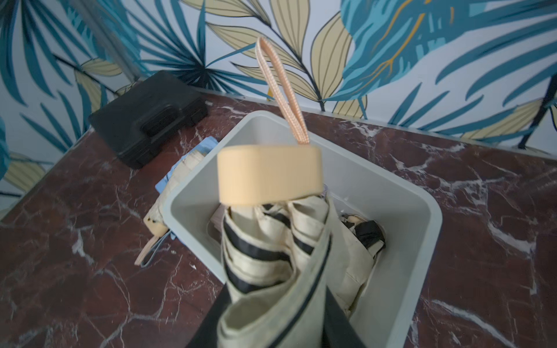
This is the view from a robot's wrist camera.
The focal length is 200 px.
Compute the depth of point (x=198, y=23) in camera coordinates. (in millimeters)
474
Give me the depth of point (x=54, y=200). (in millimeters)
451
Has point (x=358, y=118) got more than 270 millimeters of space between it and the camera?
Yep
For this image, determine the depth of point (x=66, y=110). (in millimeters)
562
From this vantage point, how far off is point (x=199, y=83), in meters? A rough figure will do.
0.63
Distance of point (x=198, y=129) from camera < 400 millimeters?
Nope
